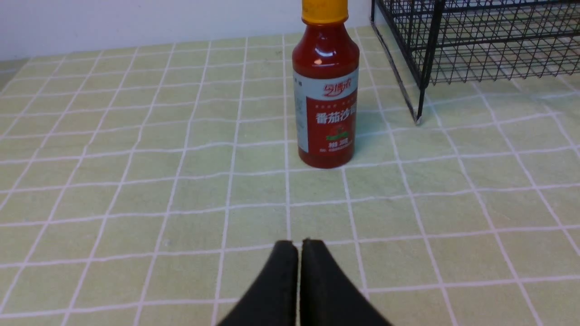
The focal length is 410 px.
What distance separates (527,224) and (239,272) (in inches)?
8.18

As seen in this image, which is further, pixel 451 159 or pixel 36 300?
pixel 451 159

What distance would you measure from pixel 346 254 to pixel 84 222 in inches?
8.15

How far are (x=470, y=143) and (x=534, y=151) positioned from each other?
0.051 m

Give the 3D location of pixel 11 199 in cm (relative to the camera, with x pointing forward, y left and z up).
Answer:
(35.0, 23.9, -2.7)

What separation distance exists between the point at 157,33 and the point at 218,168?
11.19 inches

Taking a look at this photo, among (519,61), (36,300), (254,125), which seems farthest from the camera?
(519,61)

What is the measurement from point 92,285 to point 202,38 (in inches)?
14.87

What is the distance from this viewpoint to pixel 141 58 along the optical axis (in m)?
0.533

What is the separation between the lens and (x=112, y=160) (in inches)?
15.00

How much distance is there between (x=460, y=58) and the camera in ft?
1.553

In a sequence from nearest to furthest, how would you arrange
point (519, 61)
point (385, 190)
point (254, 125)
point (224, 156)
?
point (385, 190)
point (224, 156)
point (254, 125)
point (519, 61)

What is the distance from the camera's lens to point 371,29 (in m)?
0.549

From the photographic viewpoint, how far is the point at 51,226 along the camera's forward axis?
324 millimetres

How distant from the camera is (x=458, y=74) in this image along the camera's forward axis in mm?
447

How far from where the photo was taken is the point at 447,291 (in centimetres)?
26.1

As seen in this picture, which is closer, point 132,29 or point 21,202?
point 21,202

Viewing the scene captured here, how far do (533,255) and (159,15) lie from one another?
0.495m

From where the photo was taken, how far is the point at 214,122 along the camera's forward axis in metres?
0.416

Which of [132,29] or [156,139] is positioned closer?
[156,139]

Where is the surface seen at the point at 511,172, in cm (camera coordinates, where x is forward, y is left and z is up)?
(33.3, -17.8, -0.4)

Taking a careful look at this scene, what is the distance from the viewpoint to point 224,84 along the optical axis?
1.541 feet

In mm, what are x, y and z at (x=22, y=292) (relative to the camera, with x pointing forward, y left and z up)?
(281, 184, -85)
